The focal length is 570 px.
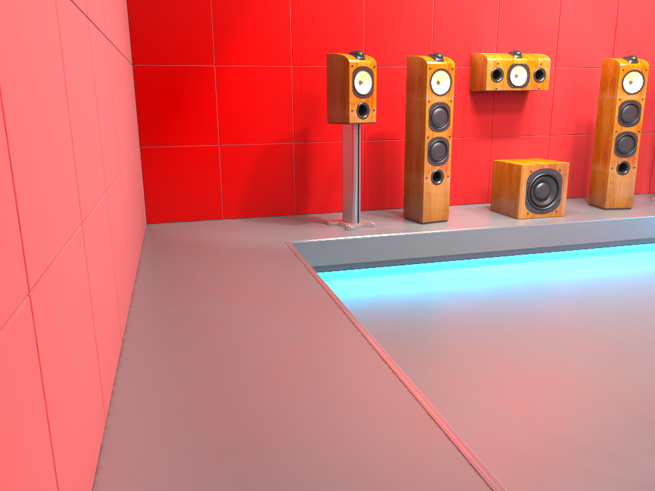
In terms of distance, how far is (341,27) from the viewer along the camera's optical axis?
376 centimetres

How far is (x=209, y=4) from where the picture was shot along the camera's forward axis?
139 inches

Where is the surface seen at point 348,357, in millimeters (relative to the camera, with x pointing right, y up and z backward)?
(66, -342, -1739)

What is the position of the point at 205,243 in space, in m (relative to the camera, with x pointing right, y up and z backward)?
(-0.69, 0.01, -3.20)

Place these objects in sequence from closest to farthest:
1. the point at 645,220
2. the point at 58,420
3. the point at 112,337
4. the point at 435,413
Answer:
1. the point at 58,420
2. the point at 435,413
3. the point at 112,337
4. the point at 645,220

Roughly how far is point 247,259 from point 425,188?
131 cm

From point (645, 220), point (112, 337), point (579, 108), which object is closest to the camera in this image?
point (112, 337)

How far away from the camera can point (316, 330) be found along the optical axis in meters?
1.94

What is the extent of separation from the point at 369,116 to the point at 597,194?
1893mm

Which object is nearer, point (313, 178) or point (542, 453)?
point (542, 453)

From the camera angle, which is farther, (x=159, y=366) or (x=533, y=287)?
(x=533, y=287)

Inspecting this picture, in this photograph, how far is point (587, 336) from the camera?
2492 millimetres

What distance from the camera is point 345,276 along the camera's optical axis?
11.1 feet

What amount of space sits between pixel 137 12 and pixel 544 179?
9.09 feet

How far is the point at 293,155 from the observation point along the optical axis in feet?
12.7

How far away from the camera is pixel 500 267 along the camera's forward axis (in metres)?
3.55

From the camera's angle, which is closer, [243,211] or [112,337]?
[112,337]

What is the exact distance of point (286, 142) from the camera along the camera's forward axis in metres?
3.84

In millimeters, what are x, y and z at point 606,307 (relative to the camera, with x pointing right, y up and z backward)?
(1399, -309, -2843)

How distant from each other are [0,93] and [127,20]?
2.96 m

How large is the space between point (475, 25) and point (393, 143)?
1.01m

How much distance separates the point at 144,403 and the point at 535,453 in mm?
1124

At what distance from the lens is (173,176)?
3.70 meters
